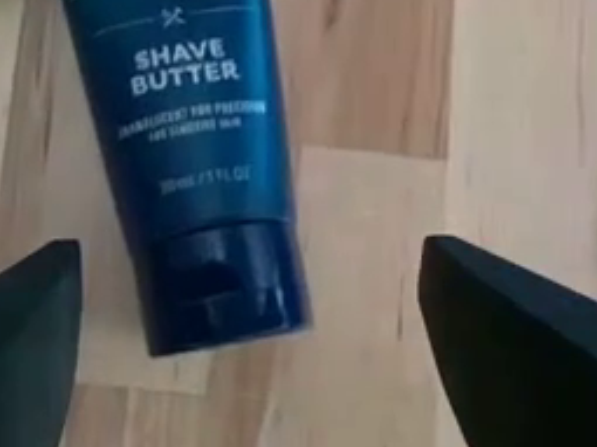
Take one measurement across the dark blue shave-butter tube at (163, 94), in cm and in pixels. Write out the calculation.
Real size ≈ 3.3 cm
Endpoints: (92, 107), (279, 74)
Size in the image = √((279 − 92)² + (107 − 74)²) = 190 px
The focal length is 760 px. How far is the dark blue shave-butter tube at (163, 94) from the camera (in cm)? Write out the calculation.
Depth = focal length × real size ÷ size in the image = 760 × 3.3 ÷ 190 = 13.2 cm
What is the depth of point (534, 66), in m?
0.15
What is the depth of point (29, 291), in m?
0.09
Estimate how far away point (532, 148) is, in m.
0.15
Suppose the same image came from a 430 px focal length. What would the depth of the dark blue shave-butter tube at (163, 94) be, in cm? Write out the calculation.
Depth = focal length × real size ÷ size in the image = 430 × 3.3 ÷ 190 = 7.5 cm
